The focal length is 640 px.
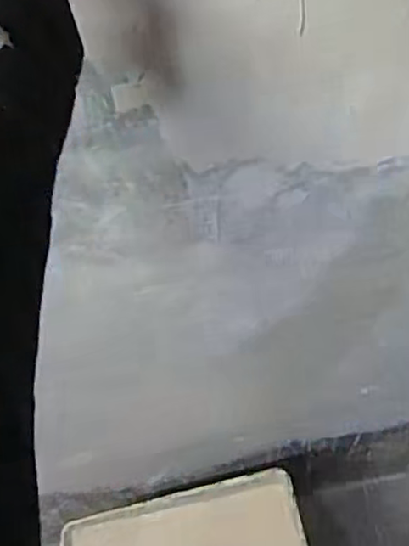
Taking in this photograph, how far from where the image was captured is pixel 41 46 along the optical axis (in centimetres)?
26.2

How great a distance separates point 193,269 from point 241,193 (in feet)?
0.35

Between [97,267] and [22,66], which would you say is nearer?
[22,66]

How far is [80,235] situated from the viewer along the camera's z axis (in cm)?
51.0

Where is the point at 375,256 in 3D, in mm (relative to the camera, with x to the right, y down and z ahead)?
(161, -15, 594)

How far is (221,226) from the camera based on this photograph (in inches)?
20.71

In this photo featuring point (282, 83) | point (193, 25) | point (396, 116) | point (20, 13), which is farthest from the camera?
point (396, 116)

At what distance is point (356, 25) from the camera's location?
0.38 metres

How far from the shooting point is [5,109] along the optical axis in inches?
9.85

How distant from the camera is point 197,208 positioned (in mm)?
501

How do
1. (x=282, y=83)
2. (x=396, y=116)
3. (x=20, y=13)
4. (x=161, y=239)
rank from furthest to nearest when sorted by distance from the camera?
1. (x=161, y=239)
2. (x=396, y=116)
3. (x=282, y=83)
4. (x=20, y=13)

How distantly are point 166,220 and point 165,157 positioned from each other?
2.70 inches

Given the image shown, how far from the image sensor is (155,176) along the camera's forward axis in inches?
18.13

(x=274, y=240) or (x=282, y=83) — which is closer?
(x=282, y=83)

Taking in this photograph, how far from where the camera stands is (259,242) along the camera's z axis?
55.2 centimetres

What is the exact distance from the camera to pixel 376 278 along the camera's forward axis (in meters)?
0.64

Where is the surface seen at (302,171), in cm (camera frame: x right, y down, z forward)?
(7.5, -7.8, 48.5)

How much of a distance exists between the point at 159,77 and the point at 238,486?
2.448ft

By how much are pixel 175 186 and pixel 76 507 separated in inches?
34.67

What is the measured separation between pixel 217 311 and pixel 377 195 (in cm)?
20.6

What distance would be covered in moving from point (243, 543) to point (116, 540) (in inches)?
7.41

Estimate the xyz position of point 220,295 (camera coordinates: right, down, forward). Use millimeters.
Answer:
(16, 22, 621)

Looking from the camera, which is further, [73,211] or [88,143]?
[73,211]
